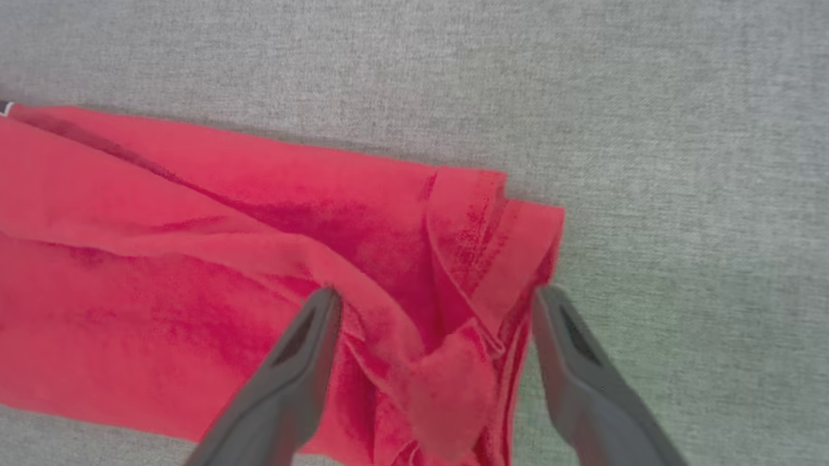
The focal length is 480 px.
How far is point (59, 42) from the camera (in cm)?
20.9
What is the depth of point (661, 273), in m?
0.14
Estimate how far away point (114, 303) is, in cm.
16.6
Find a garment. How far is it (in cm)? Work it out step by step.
Location: (102, 258)
Endpoints: (139, 430), (191, 125)
Size in pixels = sqrt((191 - 139)**2 + (430 - 125)**2) = 309 px
Physical size ~ 10.6 cm
Depth = focal length * physical size / size in pixels = 480 * 10.6 / 309 = 16.5 cm
